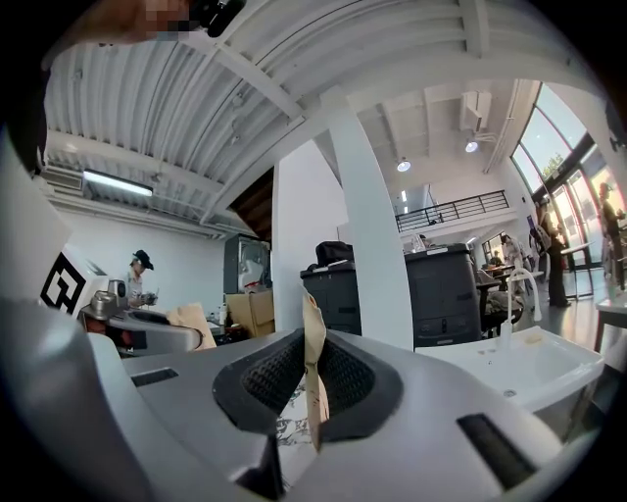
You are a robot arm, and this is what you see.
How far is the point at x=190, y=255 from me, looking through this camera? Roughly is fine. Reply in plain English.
The point at x=190, y=255 sits about 2.7 meters away.
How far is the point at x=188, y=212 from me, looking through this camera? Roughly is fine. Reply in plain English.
The point at x=188, y=212 sits about 2.5 meters away.
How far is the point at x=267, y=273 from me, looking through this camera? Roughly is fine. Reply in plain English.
The point at x=267, y=273 sits about 2.1 meters away.
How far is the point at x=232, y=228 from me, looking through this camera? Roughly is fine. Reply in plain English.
The point at x=232, y=228 sits about 2.9 meters away.
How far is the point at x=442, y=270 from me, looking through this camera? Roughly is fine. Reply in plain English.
The point at x=442, y=270 sits about 0.7 meters away.
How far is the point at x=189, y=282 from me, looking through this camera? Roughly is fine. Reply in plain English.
The point at x=189, y=282 sits about 2.5 meters away.
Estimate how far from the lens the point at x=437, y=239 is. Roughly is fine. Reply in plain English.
Looks like 4.5 meters.
